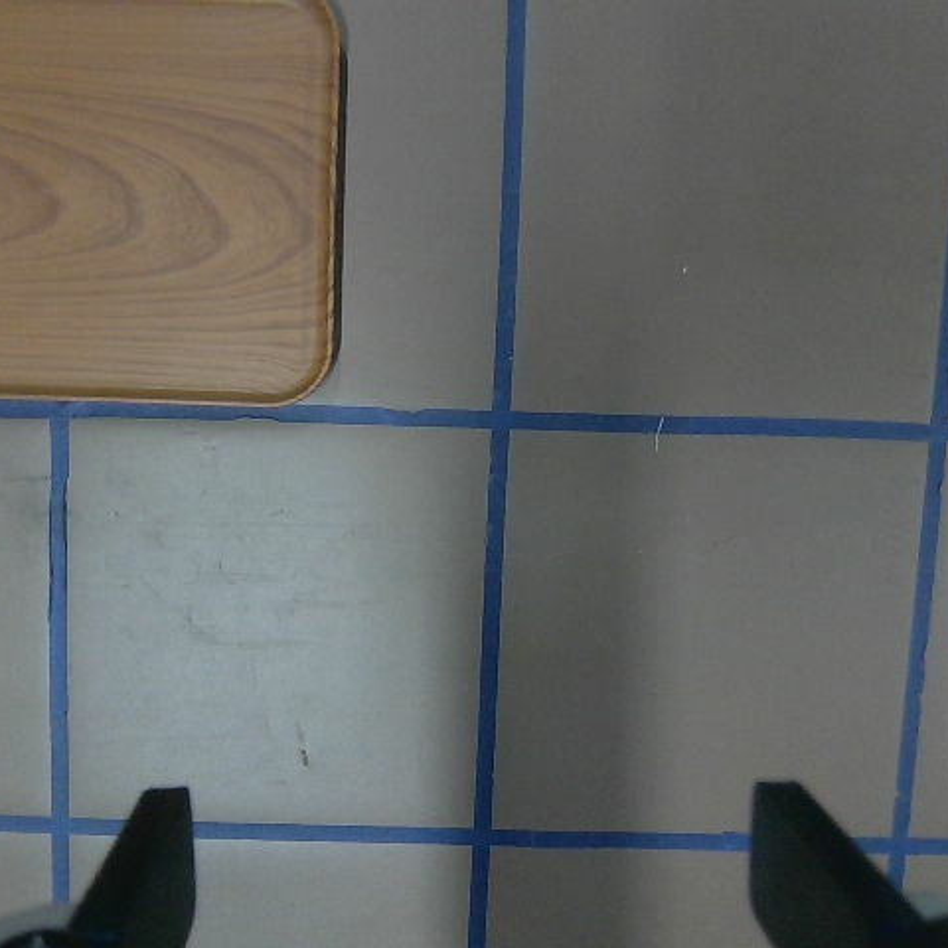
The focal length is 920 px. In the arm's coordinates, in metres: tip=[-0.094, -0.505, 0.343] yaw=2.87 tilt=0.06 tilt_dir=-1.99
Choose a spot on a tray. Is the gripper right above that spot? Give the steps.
Tray: at (56, 190)
Spot straight below the gripper: (416, 549)
Offset right in the picture ≈ -0.188 m
Offset up in the picture ≈ 0.197 m
Picture right, in the arm's axes = (cos(yaw), sin(yaw)) = (cos(2.87), sin(2.87)) = (-0.963, 0.268)
Picture up, in the arm's axes = (-sin(yaw), cos(yaw)) = (-0.268, -0.963)
Move = offset right × picture right + offset up × picture up = -0.188 × (-0.963, 0.268) + 0.197 × (-0.268, -0.963) = (0.128, -0.240) m
New position = tip + move = (-0.094, -0.505) + (0.128, -0.240) = (0.034, -0.745) m
Length of the move = √(0.128² + (-0.240)²) = 0.272 m
Lined up (within 0.02 m)? 0.272 ≥ 0.02, so no
